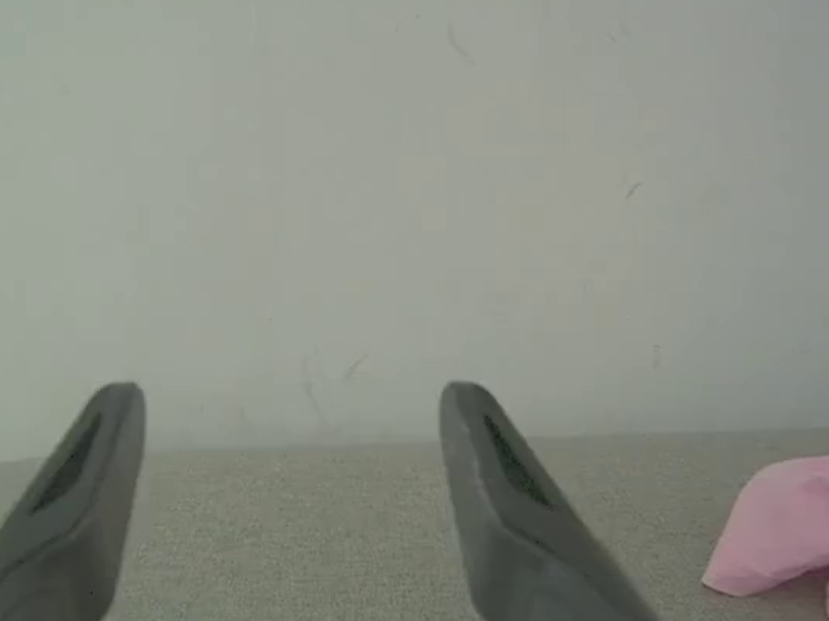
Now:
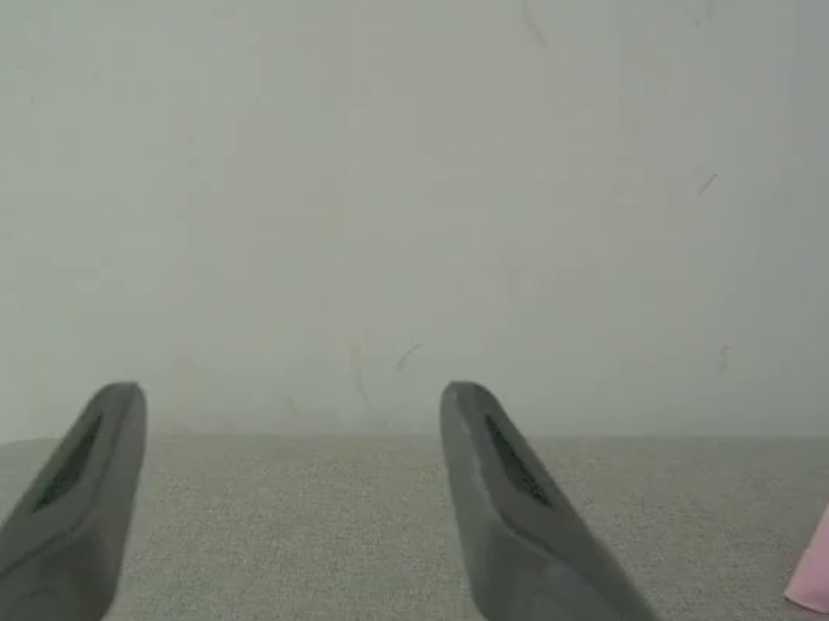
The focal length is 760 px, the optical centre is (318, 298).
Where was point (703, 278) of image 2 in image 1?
[633, 282]
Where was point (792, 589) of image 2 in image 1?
[708, 575]
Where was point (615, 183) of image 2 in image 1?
[545, 193]
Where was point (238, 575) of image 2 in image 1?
[185, 588]
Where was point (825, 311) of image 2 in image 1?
[749, 309]
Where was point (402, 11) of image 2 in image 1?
[334, 33]
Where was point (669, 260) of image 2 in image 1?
[600, 265]
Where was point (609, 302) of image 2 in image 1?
[545, 307]
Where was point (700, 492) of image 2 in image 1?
[628, 487]
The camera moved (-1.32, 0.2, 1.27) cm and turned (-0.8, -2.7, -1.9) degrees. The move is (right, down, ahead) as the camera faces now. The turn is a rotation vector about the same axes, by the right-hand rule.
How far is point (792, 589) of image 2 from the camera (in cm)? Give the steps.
In image 1: (708, 575)
Lens distortion: too large to triangulate
Depth by eye: about 29.2 cm
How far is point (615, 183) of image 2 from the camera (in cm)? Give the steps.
In image 1: (545, 193)
Lens distortion: small
With the camera's turn undone = (545, 193) rotated by (0.8, 2.7, 1.9) degrees = (589, 189)
Parallax in x = 589 - 615 = -26 px
Pixels from centre = 589 - 318 = 271 px
Depth = (focal length * move right - pixels from centre * move ahead) / parallax = (760 * (-1.32) - 271 * 1.27) / (-26) = (-1003.2 - 344.17) / (-26) = -1347.37 / (-26) = 51.8 cm
